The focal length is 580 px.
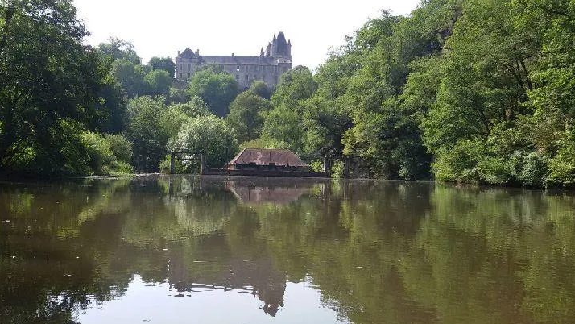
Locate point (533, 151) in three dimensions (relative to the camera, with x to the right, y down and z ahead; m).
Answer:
(15.09, -0.62, 35.52)

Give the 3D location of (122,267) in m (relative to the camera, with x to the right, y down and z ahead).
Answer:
(-2.41, 1.55, 8.40)

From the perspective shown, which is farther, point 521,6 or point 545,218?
point 521,6

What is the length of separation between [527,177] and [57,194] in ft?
89.5

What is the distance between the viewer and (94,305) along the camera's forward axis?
6.44 meters

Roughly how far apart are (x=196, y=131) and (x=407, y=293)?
203 ft

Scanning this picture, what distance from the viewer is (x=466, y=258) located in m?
9.78

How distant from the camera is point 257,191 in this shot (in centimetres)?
3074

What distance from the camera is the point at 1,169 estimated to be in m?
32.6

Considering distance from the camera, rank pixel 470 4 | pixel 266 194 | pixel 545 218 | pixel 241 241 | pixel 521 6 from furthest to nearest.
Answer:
pixel 470 4 > pixel 521 6 > pixel 266 194 > pixel 545 218 > pixel 241 241

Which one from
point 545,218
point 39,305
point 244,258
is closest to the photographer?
point 39,305

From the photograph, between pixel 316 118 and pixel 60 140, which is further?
pixel 316 118

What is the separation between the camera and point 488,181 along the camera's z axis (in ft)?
133

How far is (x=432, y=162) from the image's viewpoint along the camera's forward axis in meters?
53.6

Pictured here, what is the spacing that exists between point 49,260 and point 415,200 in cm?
1808

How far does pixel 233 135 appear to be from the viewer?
7194 centimetres

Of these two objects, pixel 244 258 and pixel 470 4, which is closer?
pixel 244 258

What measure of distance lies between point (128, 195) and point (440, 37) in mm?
44308

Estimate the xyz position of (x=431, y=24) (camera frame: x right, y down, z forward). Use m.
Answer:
(14.80, -14.14, 59.52)

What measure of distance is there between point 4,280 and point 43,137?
27.2 m

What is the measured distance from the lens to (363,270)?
8.59 m

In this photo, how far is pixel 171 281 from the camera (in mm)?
7704

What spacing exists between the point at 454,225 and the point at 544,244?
10.6 ft
